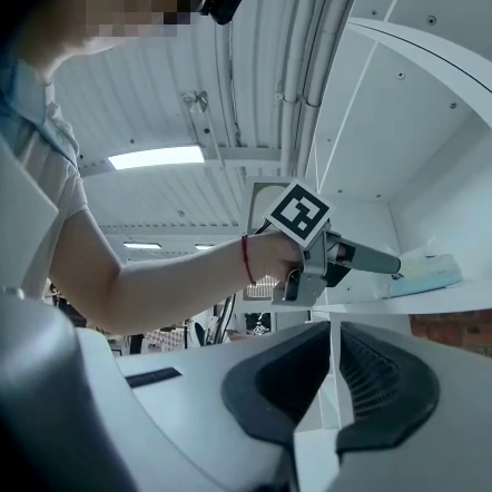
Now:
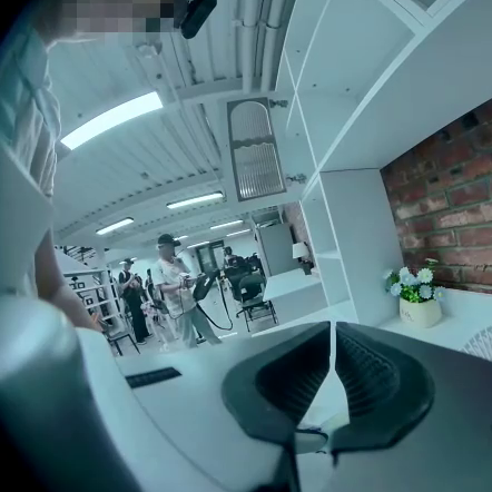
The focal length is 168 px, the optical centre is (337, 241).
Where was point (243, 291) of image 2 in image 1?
hidden
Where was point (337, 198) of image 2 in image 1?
hidden
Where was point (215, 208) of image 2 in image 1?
hidden
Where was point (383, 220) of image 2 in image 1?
hidden
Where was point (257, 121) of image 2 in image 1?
hidden
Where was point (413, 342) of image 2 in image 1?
on the gripper
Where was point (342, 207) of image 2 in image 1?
hidden
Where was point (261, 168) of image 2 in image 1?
hidden
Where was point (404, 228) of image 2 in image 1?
hidden
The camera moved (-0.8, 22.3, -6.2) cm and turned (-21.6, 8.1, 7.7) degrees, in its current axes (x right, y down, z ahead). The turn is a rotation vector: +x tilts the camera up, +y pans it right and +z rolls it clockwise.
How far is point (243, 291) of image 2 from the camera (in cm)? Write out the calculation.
Match in image 1: hidden, so can't triangulate
Depth ≈ 279.9 cm
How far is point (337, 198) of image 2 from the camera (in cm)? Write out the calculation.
Match in image 1: hidden, so can't triangulate
Depth ≈ 48.4 cm
